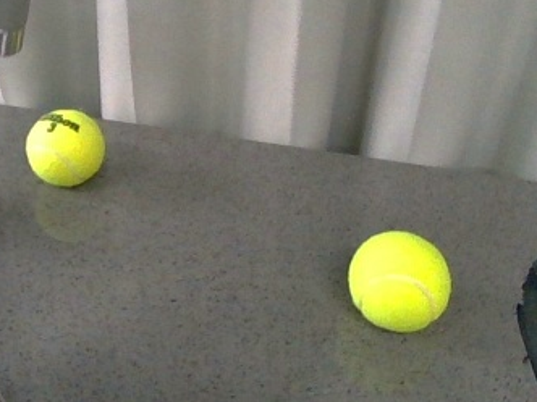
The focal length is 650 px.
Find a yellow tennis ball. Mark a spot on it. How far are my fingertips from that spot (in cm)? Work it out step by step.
Where the fingertips would meet: pixel (239, 272), depth: about 10.0 cm
Yellow tennis ball: pixel (398, 272), depth: about 42.2 cm
Ahead = object depth - fingertip depth = 42.2 - 10.0 = 32.2 cm
Right of the fingertips: about 13.0 cm
Down from the fingertips: about 7.3 cm
Straight-line distance = sqrt(ahead^2 + right^2 + down^2) = sqrt(32.2^2 + 13.0^2 + 7.3^2) = 35.5 cm
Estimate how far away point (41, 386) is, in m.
0.407
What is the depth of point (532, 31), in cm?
57.2
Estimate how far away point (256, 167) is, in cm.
63.0
